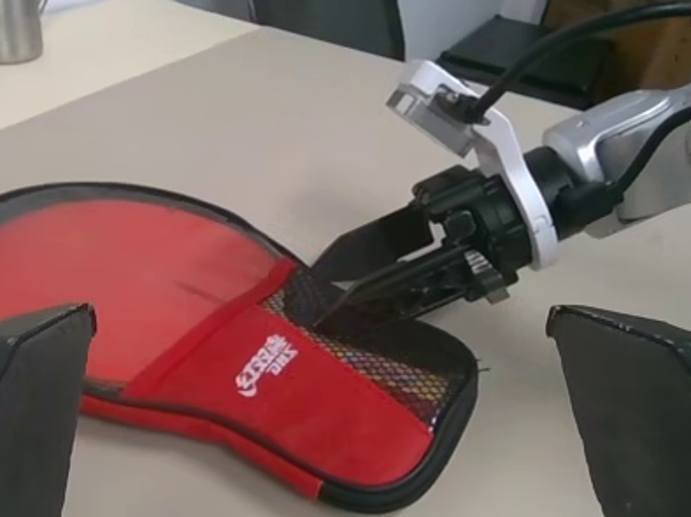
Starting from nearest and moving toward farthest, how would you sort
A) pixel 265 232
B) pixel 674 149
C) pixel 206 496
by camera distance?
pixel 206 496, pixel 674 149, pixel 265 232

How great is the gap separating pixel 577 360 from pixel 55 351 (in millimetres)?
71

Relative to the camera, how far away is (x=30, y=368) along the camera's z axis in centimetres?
7.4

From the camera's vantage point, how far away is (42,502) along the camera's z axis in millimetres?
76

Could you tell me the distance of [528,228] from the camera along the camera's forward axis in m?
0.315

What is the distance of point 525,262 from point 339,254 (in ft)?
0.327

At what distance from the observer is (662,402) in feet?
0.263

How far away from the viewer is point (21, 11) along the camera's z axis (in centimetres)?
58.3

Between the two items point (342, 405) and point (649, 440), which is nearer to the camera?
point (649, 440)

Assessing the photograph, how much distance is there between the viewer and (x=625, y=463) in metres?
0.087

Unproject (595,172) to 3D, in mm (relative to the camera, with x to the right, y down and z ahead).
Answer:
(111, -39, 324)

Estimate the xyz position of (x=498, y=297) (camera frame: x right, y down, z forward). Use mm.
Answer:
(69, 18, 324)

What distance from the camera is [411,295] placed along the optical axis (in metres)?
0.314

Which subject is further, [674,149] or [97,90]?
[97,90]

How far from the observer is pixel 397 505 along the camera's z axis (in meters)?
0.259

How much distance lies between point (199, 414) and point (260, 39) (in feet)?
1.884

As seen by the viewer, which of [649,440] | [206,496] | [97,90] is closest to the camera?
[649,440]

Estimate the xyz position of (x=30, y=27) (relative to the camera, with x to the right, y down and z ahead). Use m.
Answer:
(-0.284, -0.210, 0.598)

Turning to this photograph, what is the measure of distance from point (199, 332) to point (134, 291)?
1.85 inches

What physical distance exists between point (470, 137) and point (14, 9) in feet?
1.514

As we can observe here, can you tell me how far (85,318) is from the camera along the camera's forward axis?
98 millimetres

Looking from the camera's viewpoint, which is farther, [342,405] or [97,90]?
[97,90]
